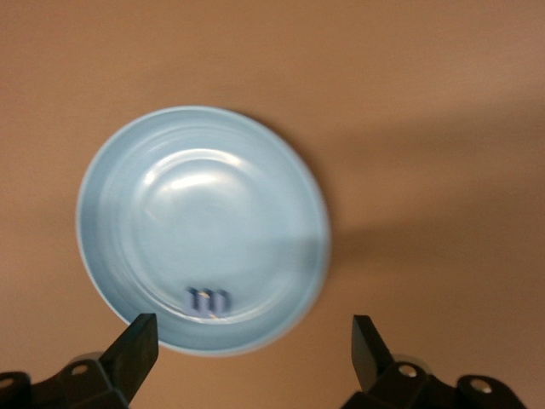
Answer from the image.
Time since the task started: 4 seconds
Let me know the depth of pixel [108, 332]. Give it in cm.
=> about 31.2 cm
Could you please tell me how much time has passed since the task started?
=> 4 seconds have passed since the task started.
what is distance of the blue plate at [205, 214] to the camera
Give it in cm.
=> about 27.3 cm
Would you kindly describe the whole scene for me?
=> A round, light blue plate rests on a plain orange-brown surface, with a small dark blue object shaped like a letter m near its lower edge. Two black gripper fingers reach in from the bottom corners, and soft shadows fall across the surface to the right of the plate.
What's farther from the viewpoint: pixel [38, 389] or pixel [173, 264]?
=> pixel [173, 264]
How much distance lies between pixel [108, 332] and the blue plate at [205, 214], point to point in cm?
=> about 15.7 cm
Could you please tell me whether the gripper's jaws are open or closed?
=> The gripper's jaws are open, with a wide gap between them.
